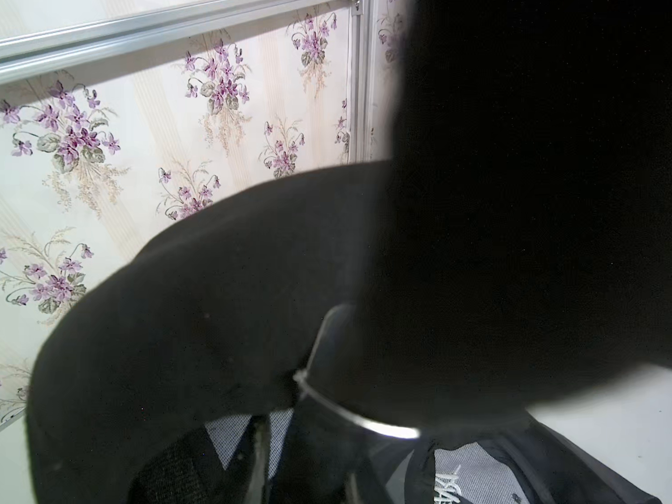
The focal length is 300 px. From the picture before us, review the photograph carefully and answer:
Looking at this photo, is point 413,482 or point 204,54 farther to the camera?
point 204,54

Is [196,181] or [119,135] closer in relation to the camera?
[119,135]

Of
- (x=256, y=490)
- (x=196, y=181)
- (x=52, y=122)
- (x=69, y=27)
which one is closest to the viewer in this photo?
(x=256, y=490)

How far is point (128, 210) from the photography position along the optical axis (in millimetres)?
441

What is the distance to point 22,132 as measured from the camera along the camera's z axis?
314 millimetres

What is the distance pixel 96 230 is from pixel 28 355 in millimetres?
201

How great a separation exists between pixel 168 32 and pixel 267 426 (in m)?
0.445

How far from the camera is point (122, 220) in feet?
1.437

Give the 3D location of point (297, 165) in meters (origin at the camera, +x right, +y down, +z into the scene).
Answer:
(-0.092, -0.185, 0.686)

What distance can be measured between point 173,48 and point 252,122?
17.3cm

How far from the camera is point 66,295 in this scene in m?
0.411

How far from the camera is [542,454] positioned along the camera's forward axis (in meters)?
0.345

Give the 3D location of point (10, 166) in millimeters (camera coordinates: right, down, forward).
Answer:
(-392, -96, 317)

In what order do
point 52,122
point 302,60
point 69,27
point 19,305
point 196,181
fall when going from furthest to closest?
point 302,60 → point 196,181 → point 19,305 → point 52,122 → point 69,27

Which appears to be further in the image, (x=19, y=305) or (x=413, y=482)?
(x=19, y=305)

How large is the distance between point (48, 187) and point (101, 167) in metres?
0.068

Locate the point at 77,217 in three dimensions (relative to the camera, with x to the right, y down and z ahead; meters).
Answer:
(-0.372, -0.046, 0.391)

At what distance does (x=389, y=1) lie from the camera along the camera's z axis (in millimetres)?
590

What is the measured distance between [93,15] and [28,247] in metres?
0.290

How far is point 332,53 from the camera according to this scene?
622 mm

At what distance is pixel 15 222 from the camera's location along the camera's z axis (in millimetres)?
339

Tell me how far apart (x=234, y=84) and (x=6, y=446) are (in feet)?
1.957

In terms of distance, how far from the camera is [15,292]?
362 mm
